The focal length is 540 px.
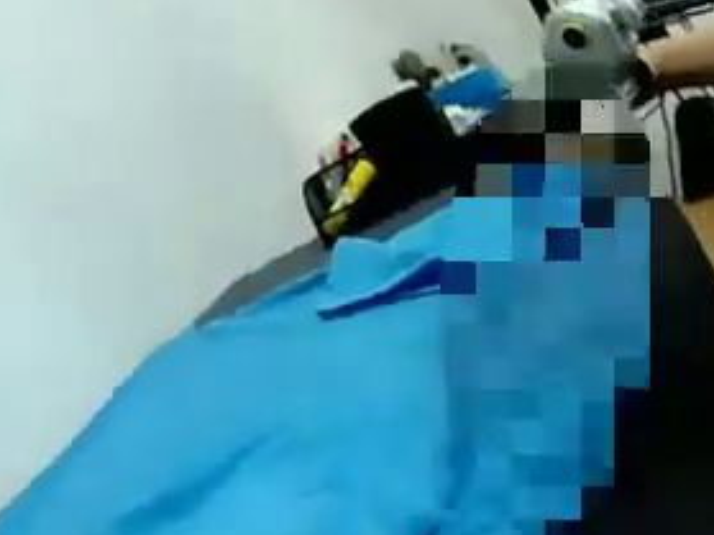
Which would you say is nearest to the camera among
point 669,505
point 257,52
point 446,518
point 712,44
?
point 669,505

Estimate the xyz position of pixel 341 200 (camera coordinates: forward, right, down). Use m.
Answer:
(0.770, -0.023, -0.095)

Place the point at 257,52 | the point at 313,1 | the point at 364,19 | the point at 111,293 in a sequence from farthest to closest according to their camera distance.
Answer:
the point at 364,19, the point at 313,1, the point at 257,52, the point at 111,293

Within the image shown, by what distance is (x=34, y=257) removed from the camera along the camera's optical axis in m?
0.664

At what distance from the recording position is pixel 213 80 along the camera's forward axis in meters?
1.162

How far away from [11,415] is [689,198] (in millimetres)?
2462

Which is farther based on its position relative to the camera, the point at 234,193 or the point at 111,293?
the point at 234,193

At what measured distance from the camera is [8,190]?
0.656 meters

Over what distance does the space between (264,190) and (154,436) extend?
849 mm

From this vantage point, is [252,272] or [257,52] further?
[257,52]

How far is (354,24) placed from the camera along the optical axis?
6.734 ft

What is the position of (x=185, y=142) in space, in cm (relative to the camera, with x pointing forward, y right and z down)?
(101.4, -34.0, -25.0)

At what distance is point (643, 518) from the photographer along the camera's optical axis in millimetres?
114

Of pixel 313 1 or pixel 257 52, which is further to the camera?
pixel 313 1

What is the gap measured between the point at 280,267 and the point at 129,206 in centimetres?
28.0

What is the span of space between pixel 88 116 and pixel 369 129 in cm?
48.7

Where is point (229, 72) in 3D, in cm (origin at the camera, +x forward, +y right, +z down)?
(121.9, -31.5, -46.6)

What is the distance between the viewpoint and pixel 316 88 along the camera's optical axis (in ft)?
5.122

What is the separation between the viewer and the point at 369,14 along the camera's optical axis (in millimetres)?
2255

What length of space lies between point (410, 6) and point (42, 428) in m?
2.271

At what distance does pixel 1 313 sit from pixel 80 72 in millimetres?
461

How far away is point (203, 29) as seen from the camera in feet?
3.896

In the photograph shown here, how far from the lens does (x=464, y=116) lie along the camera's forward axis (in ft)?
4.575
